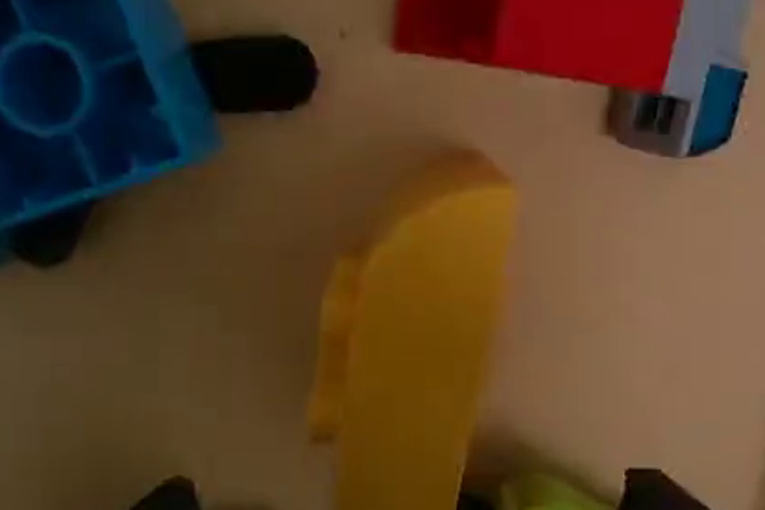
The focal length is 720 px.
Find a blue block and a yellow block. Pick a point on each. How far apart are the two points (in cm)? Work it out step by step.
Blue block: pixel (45, 80), depth ≈ 9.9 cm
Yellow block: pixel (424, 357), depth ≈ 10.3 cm
Offset across the image ≈ 6.5 cm
Depth offset = 10.3 - 9.9 = 0.4 cm
Total distance = √(offset across the image² + depth offset²) = √(6.5² + 0.4²) = 6.5 cm
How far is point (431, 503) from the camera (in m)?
0.110
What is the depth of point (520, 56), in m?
0.094
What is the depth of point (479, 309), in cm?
10.2
